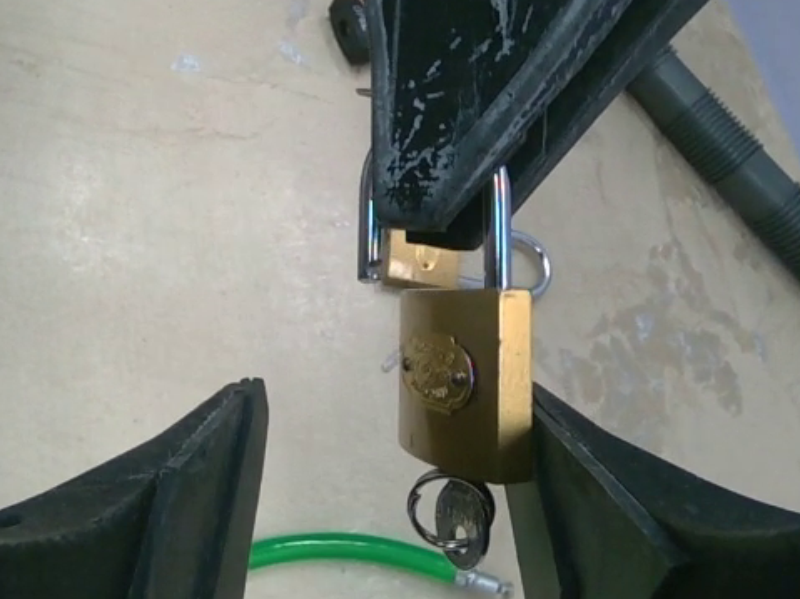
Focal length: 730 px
the padlock at 466,327 horizontal side vs hand:
right
the padlock at 466,327 depth:
0.118 m
